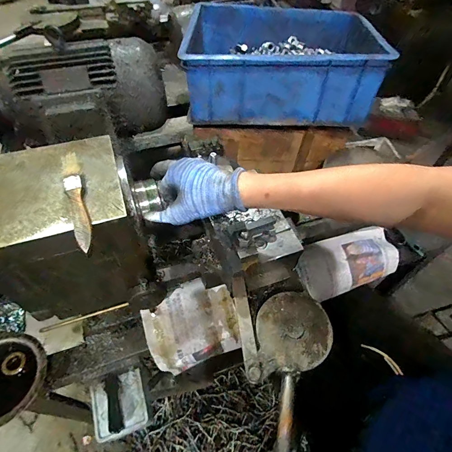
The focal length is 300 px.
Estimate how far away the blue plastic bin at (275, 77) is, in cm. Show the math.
Opposite edges: (177, 54), (398, 56)
Actual size across the view: about 49.8 cm
Size in the image = sqrt((398 - 177)^2 + (56 - 54)^2) = 221 px
Depth = focal length * actual size / size in the image = 300 * 49.8 / 221 = 67.6 cm
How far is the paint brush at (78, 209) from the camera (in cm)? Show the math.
Opposite edges: (66, 154), (87, 252)
Actual size across the view: about 11.5 cm
Size in the image = sqrt((87 - 66)^2 + (252 - 154)^2) = 100 px
Depth = focal length * actual size / size in the image = 300 * 11.5 / 100 = 34.5 cm
